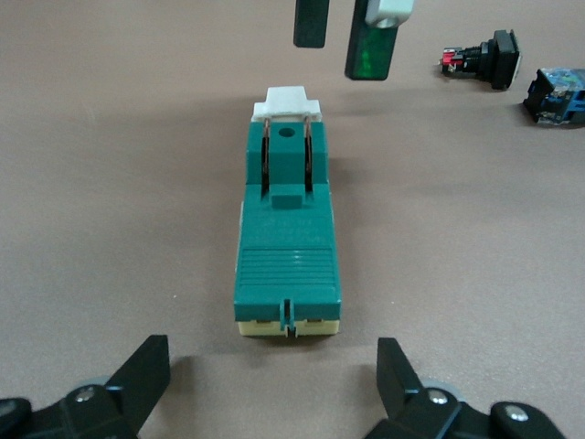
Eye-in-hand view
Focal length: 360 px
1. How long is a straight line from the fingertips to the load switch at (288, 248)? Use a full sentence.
The load switch at (288, 248) lies roughly 5.2 centimeters from the fingertips.
